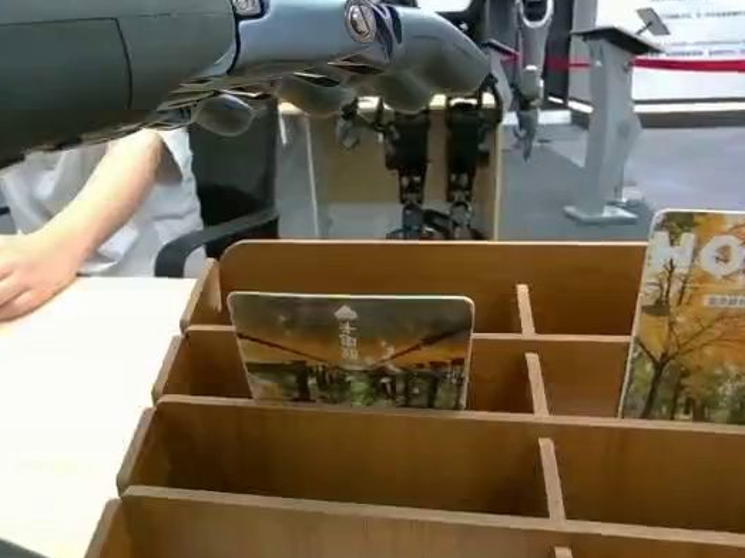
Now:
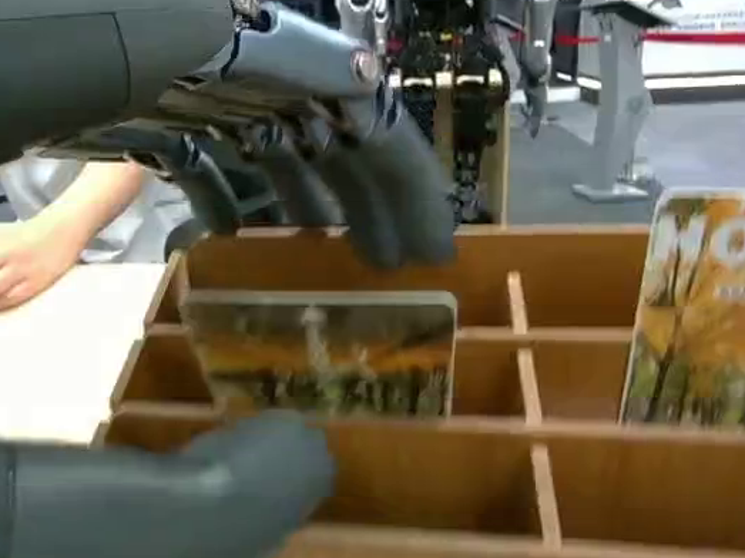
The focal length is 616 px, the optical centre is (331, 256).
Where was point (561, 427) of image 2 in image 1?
[567, 418]
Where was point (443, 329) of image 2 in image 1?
[462, 328]
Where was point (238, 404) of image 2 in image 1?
[272, 395]
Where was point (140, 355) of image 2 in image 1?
[179, 349]
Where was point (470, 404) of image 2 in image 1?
[482, 400]
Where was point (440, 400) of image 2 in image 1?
[456, 394]
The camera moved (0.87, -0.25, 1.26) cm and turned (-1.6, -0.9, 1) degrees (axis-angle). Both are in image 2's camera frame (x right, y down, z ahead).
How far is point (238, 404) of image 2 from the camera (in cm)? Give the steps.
In image 1: (272, 395)
Lens distortion: small
Corrected for the turn = (272, 395) rotated by (1.6, 0.9, -1) degrees = (284, 378)
Disparity in x = 284 - 238 = 46 px
Pixels from centre = 284 - 331 = -47 px
Depth = (focal length · move right - pixels from centre · move ahead) / disparity = (616 · 0.87 - (-47) · 1.26) / 46 = (535.92 - (-59.22)) / 46 = 595.14 / 46 = 12.9 cm
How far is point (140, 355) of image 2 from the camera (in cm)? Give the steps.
In image 1: (179, 349)
Lens distortion: small
Corrected for the turn = (179, 349) rotated by (1.6, 0.9, -1) degrees = (191, 334)
Disparity in x = 191 - 140 = 51 px
Pixels from centre = 191 - 331 = -140 px
Depth = (focal length · move right - pixels from centre · move ahead) / disparity = (616 · 0.87 - (-140) · 1.26) / 51 = (535.92 - (-176.4)) / 51 = 712.32 / 51 = 14.0 cm
